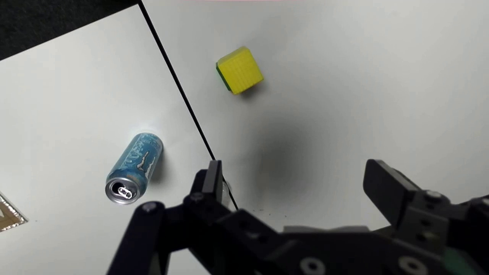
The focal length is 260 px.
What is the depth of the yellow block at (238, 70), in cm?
37.6
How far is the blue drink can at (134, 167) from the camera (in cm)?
42.9
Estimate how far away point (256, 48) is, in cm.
50.2
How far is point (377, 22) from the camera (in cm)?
50.1
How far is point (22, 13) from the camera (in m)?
1.075
